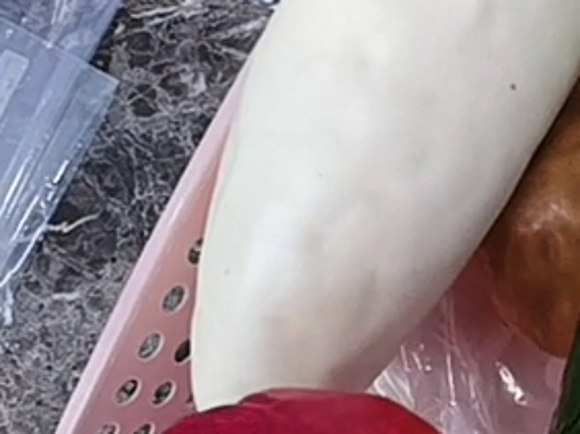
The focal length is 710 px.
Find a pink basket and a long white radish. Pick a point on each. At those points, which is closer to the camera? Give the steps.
Pink basket: pixel (147, 326), depth ≈ 18.2 cm
Long white radish: pixel (416, 64), depth ≈ 12.5 cm
Comparison: 12.5 < 18.2
Answer: long white radish
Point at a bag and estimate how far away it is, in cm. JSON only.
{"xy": [1, 116], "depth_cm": 34.0}
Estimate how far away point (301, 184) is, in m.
0.14
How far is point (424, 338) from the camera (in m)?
0.21
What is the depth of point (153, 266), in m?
0.17
